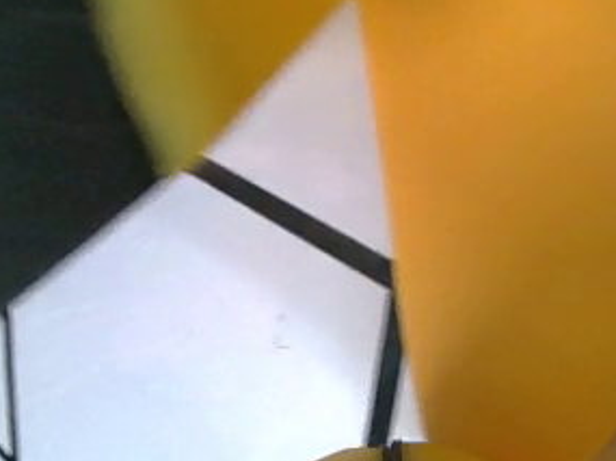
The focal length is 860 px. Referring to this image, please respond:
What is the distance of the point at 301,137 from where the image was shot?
0.343 feet

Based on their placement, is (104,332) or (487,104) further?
(104,332)

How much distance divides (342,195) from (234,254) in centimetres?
2.5

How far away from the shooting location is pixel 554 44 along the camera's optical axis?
73mm

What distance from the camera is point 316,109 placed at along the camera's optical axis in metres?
0.101

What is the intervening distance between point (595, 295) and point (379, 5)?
0.119 ft

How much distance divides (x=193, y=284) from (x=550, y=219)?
6.6 centimetres

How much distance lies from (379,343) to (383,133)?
0.027 metres

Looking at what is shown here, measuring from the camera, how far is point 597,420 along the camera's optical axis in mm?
82

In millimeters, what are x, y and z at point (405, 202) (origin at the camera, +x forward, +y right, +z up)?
(92, 11, 3)

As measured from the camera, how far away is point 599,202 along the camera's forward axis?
0.074 m

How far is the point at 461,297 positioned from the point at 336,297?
22 mm

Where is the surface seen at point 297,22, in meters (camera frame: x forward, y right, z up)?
(0.063, -0.001, 0.015)

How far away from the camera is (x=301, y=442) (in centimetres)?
12.1

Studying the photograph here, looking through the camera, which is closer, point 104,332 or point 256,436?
point 256,436

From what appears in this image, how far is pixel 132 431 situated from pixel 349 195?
78 mm

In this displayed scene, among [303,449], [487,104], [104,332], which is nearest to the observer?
[487,104]

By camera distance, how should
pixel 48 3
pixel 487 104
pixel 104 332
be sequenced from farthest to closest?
pixel 104 332, pixel 487 104, pixel 48 3

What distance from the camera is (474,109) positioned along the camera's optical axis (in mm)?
81

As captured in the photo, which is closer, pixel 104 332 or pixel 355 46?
pixel 355 46

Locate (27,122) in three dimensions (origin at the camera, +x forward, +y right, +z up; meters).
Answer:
(0.057, -0.018, 0.007)

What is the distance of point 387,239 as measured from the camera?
98 mm

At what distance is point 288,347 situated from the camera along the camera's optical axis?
0.385 feet
